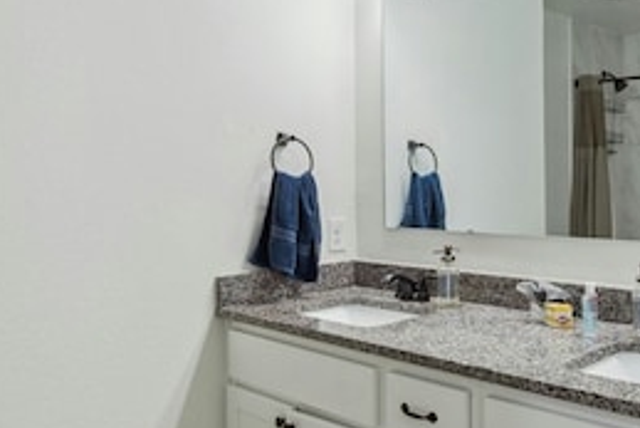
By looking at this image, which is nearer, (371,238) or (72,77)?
(72,77)

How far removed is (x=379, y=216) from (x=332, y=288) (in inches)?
11.5

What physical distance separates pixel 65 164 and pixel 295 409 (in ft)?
2.79

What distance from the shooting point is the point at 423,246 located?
2.24 m

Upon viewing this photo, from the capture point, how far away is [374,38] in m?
2.40

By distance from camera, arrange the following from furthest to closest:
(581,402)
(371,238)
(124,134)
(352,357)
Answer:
(371,238), (124,134), (352,357), (581,402)

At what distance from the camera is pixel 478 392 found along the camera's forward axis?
1.37 metres

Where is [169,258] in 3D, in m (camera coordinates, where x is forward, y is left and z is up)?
(2.11, 0.39, -0.12)

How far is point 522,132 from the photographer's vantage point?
193 cm

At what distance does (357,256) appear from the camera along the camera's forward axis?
247 centimetres

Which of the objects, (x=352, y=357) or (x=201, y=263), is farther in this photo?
(x=201, y=263)

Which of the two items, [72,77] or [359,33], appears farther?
[359,33]

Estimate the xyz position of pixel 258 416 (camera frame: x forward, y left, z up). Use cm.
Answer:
(203, 15, -57)

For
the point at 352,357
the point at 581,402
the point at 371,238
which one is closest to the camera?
the point at 581,402

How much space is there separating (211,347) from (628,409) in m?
1.39

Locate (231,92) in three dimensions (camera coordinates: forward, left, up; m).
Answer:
(2.19, 0.24, 0.37)

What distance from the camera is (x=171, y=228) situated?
6.90ft

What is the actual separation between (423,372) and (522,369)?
0.25 metres

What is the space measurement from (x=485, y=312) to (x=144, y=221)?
978 millimetres

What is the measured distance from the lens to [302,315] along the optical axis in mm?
2013

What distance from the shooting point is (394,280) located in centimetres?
218

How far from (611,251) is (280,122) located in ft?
3.74

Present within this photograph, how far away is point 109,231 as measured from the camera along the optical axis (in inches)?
79.3
